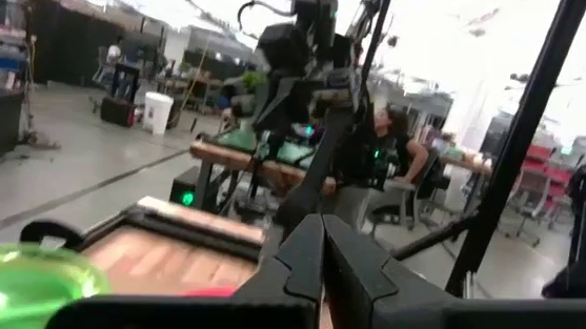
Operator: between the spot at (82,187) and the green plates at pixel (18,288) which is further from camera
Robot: spot at (82,187)
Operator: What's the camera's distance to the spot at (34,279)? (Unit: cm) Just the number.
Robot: 29.2
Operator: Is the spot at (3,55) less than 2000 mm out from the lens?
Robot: Nope
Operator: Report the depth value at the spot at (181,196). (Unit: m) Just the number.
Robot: 2.169
